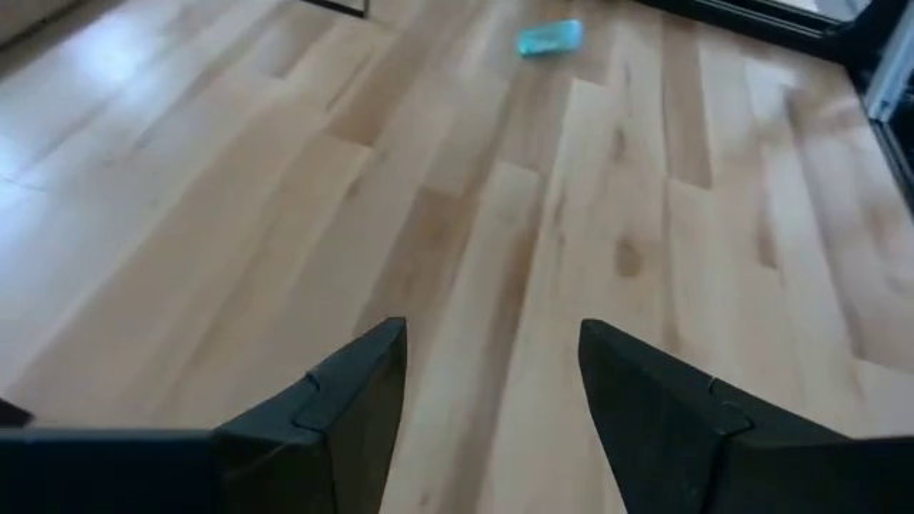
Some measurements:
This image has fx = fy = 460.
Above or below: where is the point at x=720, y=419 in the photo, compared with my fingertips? The point at x=720, y=419 appears below the fingertips in the photo.
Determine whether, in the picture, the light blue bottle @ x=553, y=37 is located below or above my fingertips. In the picture, the light blue bottle @ x=553, y=37 is above the fingertips.
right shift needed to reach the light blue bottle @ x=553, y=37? yes
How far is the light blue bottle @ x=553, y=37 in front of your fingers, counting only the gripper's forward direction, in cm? Something like 39.9 cm.
